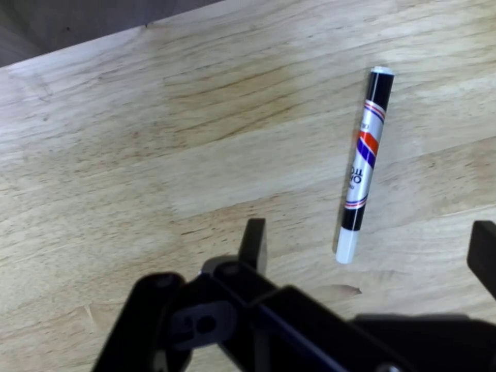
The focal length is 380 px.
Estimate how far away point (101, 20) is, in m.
0.907
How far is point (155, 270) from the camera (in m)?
0.308
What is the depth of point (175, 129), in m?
0.276
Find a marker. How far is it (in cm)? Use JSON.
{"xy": [381, 83], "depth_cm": 25.4}
